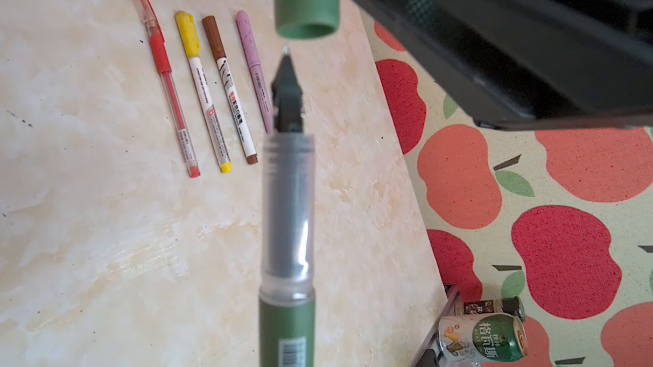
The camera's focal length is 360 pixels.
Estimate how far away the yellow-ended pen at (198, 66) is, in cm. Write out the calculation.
Real size ≈ 14.1 cm
Endpoints: (182, 10), (228, 171)
Apparent size = sqrt((228 - 182)^2 + (171 - 10)^2) = 167 px
Distance = focal length * real size / apparent size = 360 * 14.1 / 167 = 30.4 cm
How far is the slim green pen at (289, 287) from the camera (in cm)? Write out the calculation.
Real size ≈ 1.0 cm
Endpoints: (260, 287), (313, 287)
Apparent size = 313 - 260 = 53 px
Distance = focal length * real size / apparent size = 360 * 1.0 / 53 = 6.8 cm
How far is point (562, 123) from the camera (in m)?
0.09
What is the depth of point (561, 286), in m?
0.62
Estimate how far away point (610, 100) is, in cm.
7.1
